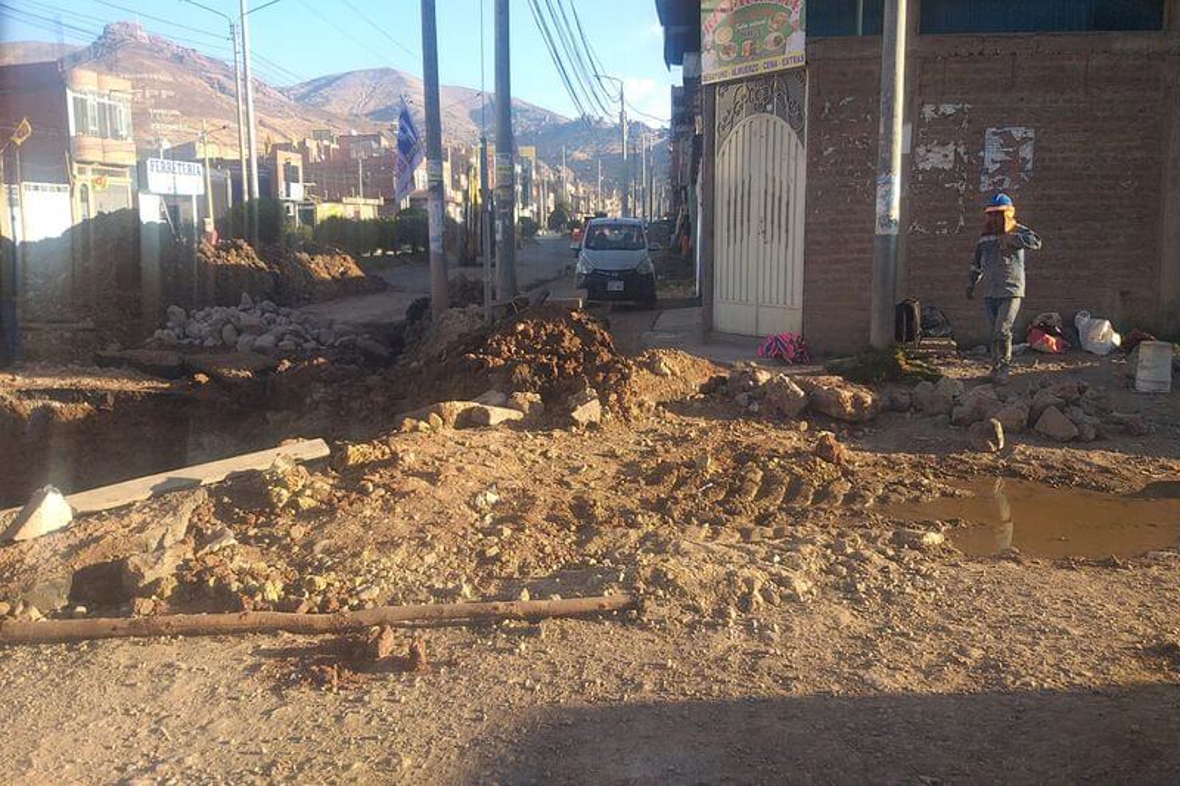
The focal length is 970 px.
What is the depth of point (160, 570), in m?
5.008
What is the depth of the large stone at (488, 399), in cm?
889.8
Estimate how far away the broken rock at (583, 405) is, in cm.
842.2
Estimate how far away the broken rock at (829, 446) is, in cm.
726.6
